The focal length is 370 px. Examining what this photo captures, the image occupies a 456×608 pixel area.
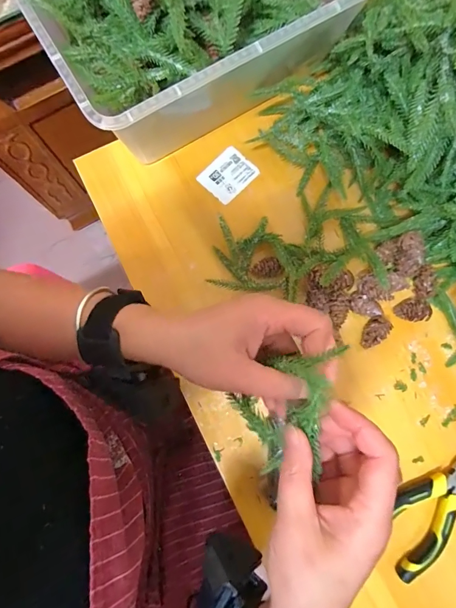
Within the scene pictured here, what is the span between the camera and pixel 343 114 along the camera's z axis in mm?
372

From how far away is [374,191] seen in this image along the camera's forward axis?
417 mm

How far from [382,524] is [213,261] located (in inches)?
11.15

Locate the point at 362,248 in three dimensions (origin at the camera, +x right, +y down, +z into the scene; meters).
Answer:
(0.140, -0.058, 0.387)

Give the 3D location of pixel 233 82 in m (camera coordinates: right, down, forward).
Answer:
(0.006, -0.239, 0.399)

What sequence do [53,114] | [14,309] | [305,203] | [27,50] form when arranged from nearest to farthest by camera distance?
[14,309]
[305,203]
[27,50]
[53,114]

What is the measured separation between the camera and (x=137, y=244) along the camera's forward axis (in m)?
0.413

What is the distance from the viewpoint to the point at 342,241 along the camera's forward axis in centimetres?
40.8

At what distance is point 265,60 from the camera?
38.2 centimetres

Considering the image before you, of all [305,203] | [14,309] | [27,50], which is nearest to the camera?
[14,309]

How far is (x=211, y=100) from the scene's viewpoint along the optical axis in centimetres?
41.0

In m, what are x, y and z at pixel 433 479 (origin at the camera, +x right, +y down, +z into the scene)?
(0.197, 0.168, 0.355)

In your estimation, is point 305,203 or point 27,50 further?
point 27,50

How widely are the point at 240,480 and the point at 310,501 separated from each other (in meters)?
0.169

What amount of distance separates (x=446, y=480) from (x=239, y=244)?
0.308 meters

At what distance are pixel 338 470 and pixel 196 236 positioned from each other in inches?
10.79

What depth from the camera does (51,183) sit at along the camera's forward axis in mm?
763

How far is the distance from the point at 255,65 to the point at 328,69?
0.097 metres

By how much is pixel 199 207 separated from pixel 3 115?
402 mm

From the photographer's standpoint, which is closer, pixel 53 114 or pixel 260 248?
pixel 260 248

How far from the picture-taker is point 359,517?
196 mm

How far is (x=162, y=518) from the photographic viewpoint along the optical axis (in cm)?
40.6
